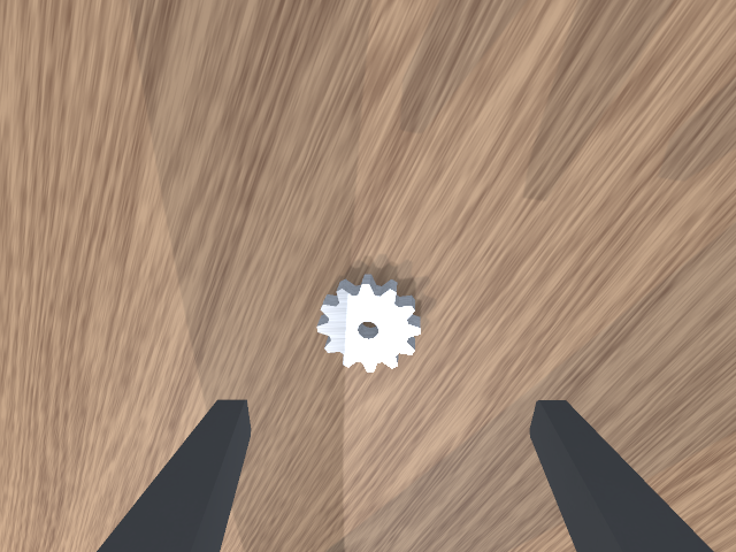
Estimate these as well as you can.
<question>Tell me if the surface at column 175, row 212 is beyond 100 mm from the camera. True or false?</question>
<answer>True.</answer>
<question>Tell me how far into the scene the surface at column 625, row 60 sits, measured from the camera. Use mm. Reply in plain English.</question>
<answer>Relative to the camera, the surface at column 625, row 60 sits at a depth of 143 mm.</answer>
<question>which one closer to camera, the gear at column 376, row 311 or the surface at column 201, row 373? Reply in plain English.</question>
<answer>Of the two, the gear at column 376, row 311 and the surface at column 201, row 373, the one nearest the camera is the gear at column 376, row 311.</answer>
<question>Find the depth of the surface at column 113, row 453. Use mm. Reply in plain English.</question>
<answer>In camera coordinates, the surface at column 113, row 453 has a depth of 252 mm.</answer>
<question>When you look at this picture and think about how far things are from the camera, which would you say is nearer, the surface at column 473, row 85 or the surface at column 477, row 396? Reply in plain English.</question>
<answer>Looking at the surface at column 473, row 85 and the surface at column 477, row 396, the camera sits closer to the surface at column 473, row 85.</answer>
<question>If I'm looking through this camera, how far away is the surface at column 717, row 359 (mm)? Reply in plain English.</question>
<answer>The distance between the lens and the surface at column 717, row 359 is 186 mm.</answer>
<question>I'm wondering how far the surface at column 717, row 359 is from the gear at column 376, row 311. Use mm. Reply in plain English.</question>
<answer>Straight-line distance, the gear at column 376, row 311 to the surface at column 717, row 359: 144 mm.</answer>
